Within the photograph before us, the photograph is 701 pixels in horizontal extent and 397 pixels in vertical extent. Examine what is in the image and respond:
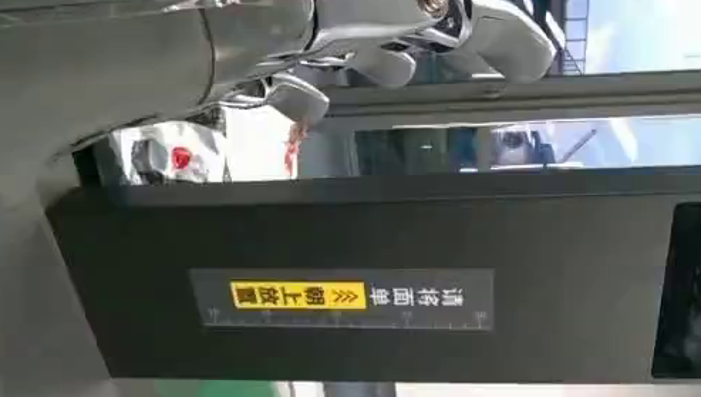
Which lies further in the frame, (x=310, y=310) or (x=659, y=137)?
(x=659, y=137)

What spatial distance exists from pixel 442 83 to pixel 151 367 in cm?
161.8

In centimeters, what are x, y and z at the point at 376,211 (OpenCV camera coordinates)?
(1.5, 0.8, 34.9)

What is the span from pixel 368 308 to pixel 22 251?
0.679 ft

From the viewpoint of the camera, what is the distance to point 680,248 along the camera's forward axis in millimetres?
321

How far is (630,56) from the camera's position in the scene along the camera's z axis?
5.768 ft

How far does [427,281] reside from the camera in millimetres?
361

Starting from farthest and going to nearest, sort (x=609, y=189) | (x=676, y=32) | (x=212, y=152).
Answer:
(x=676, y=32) → (x=212, y=152) → (x=609, y=189)

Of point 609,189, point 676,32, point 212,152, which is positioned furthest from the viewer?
point 676,32

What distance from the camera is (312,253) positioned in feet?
1.21

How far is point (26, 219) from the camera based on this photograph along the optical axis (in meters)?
0.38

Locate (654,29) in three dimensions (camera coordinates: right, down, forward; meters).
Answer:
(0.890, -0.495, 1.714)

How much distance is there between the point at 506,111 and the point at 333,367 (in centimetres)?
156.6

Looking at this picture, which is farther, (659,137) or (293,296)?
(659,137)

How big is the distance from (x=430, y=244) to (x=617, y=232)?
0.11 meters

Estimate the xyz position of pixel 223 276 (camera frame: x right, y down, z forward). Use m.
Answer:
(-0.078, 0.049, 0.386)

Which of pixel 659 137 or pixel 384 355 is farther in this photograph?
pixel 659 137

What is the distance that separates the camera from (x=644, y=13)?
1706mm

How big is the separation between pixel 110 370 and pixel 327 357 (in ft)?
0.52

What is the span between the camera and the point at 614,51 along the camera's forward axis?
1768 mm

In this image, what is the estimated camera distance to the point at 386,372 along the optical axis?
0.39 metres

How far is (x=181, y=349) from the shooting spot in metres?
0.41

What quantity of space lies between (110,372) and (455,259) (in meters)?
0.26
